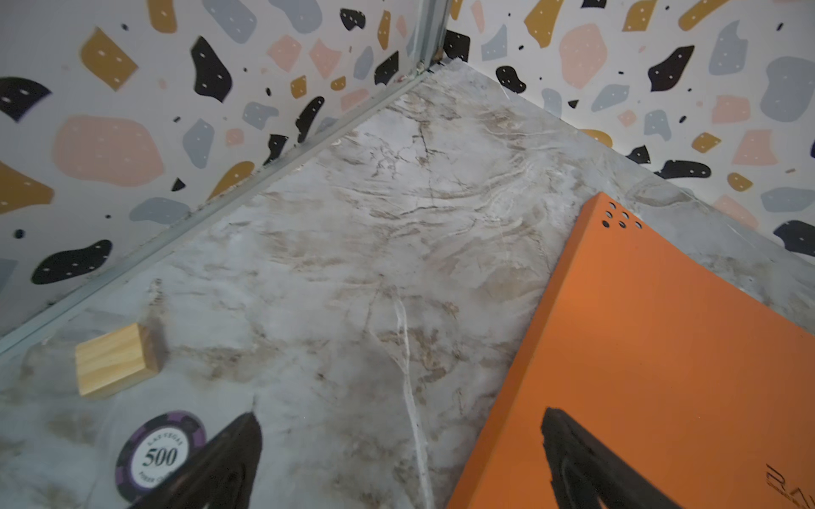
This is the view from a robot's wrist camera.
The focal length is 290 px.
Q1. If you ran np.flipud on the photo, which side would the wooden block seen at column 115, row 359 appear on, left or right?
A1. left

Q2. In a horizontally flipped, selfie-style version of this photo, is the poker chip seen at column 158, row 454 on the right or left?
A2. right

Q3. Suppose a fan blew on the wooden block seen at column 115, row 359 from the side that faces the centre of the picture. Which way would it get pushed, right or left?
A3. left

Q4. Turning the image 90 degrees counterclockwise, in which half would the poker chip seen at column 158, row 454 land, bottom or top?
A4. bottom

